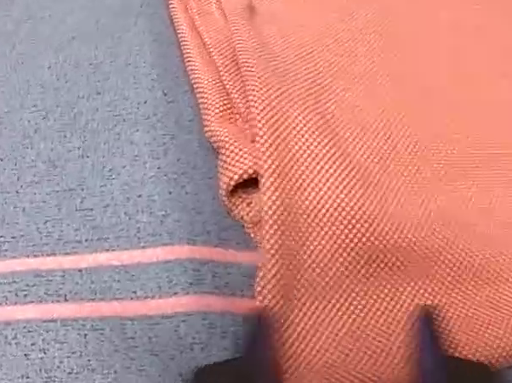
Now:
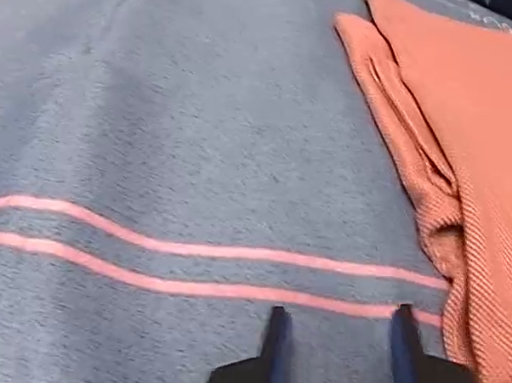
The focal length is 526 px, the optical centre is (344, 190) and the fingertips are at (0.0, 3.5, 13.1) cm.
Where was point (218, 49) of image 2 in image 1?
[21, 34]
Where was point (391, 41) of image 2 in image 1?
out of view
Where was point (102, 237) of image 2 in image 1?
out of view
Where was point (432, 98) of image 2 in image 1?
[261, 22]
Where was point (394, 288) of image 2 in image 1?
[187, 272]
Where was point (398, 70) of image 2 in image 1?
out of view
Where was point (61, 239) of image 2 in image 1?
out of view
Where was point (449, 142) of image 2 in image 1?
[257, 70]
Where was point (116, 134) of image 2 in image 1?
out of view
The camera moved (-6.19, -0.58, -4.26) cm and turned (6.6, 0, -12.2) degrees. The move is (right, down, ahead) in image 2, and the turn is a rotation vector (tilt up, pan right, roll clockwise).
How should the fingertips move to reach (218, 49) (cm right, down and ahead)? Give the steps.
Same point in image 1: (21, 34)
Lens distortion: too large to triangulate
Depth ≈ 23.0 cm
Right of the camera ≈ -5.8 cm
Down from the camera ≈ -6.5 cm
From the fingertips = (right, down, depth) - fingertips = (-5.8, -6.5, 23.0) - (0.0, 3.5, 13.1) = (-5.8, -10.0, 9.9) cm
Would closing now pinch that exact spot? no
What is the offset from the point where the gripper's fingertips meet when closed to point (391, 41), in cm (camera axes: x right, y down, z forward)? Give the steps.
Same point in image 1: out of view, so can't triangulate
Depth ≈ 27.2 cm
Right of the camera ≈ 2.5 cm
Down from the camera ≈ -8.0 cm
From the fingertips = (right, down, depth) - fingertips = (2.5, -8.0, 27.2) - (0.0, 3.5, 13.1) = (2.5, -11.5, 14.1) cm
Would closing now pinch that exact spot? no
